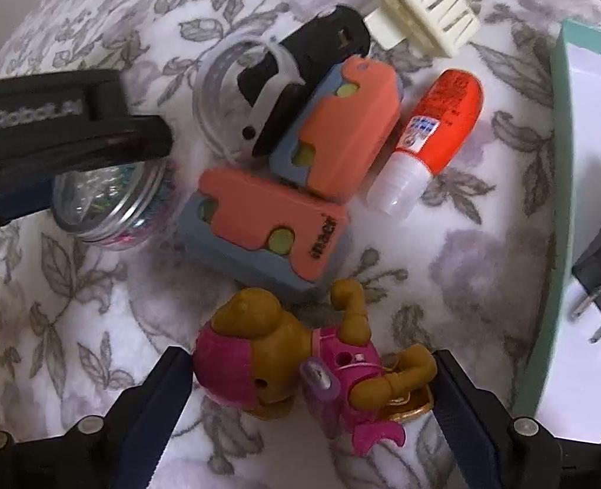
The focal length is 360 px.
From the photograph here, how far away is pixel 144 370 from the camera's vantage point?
155 mm

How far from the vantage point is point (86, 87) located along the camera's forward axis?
2.96 inches

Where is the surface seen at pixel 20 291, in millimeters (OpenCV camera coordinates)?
(-200, 32, 201)

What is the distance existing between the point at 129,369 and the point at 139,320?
0.084 feet

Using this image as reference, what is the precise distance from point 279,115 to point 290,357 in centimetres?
9.6

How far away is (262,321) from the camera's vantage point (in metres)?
0.097

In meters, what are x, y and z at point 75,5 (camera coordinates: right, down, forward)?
(-0.326, -0.347, 0.362)

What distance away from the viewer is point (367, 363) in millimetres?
95

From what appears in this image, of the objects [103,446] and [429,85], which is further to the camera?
[429,85]

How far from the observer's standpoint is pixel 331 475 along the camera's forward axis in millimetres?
120

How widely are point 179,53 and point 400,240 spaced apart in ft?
0.664

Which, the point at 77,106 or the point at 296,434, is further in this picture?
the point at 296,434

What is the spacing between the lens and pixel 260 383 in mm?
100

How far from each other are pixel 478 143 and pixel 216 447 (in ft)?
0.579

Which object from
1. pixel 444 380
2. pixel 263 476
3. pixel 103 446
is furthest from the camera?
pixel 263 476

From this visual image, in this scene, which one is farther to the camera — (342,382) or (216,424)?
(216,424)

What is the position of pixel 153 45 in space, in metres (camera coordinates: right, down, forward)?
(-0.117, -0.159, 0.240)

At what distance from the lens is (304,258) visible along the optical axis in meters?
0.130

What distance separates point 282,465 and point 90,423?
86mm

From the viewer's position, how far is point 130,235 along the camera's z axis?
154mm

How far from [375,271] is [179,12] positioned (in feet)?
0.876

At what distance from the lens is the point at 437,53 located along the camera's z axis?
0.154m

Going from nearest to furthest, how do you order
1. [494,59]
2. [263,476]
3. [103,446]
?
1. [103,446]
2. [263,476]
3. [494,59]
